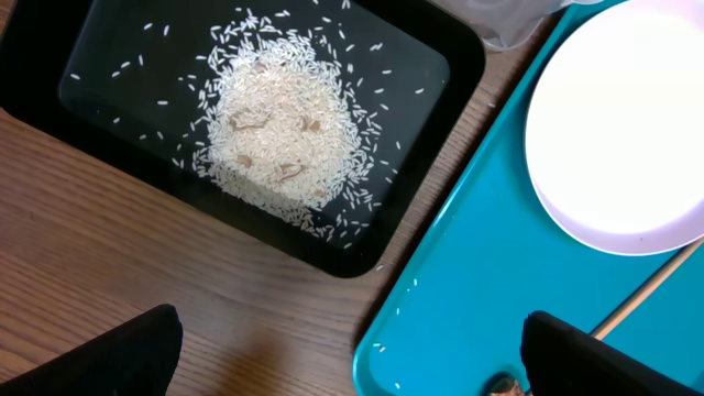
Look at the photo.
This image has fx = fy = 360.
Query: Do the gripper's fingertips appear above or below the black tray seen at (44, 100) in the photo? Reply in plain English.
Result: In the photo, the gripper's fingertips are below the black tray seen at (44, 100).
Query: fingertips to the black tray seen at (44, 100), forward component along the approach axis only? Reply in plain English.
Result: 18.4 cm from the fingertips.
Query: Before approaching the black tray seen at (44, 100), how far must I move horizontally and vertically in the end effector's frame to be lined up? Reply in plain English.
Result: Move 21.8 cm to the left and 2.4 cm up.
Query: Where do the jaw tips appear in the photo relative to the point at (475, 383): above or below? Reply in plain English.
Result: The jaw tips appear above the point at (475, 383) in the photo.
